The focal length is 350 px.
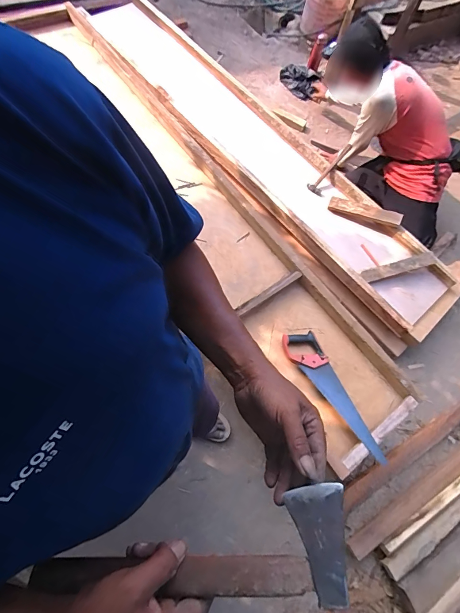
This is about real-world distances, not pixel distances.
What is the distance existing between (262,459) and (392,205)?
1.302 meters

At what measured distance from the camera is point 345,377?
1213 millimetres

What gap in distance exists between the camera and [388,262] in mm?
1600

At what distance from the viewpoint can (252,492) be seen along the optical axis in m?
1.246

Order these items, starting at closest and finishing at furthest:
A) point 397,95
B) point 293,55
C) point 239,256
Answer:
point 239,256
point 397,95
point 293,55

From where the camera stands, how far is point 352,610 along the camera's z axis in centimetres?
115.9

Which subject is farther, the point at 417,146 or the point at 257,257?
the point at 417,146

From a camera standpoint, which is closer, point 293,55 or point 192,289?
point 192,289

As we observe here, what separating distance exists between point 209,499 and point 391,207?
59.20 inches

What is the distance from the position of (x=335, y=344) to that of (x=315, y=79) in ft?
6.188

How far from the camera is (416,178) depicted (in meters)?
1.591

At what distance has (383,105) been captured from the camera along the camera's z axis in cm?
146.4

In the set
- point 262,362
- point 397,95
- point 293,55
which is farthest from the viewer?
point 293,55

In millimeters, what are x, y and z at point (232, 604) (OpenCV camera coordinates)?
(8, 983, 1143)

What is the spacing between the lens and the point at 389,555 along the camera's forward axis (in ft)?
3.925

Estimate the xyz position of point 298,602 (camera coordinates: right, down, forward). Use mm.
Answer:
(227, 985, 1154)

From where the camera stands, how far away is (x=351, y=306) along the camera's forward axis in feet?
5.148

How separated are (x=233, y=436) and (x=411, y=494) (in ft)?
2.262

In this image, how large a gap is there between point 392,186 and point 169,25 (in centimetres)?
158.8

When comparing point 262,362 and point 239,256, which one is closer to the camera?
point 262,362

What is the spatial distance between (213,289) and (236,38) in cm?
263.3

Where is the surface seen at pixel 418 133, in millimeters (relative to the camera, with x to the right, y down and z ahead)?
(825, -755, 1517)

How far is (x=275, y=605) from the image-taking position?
1.161 m
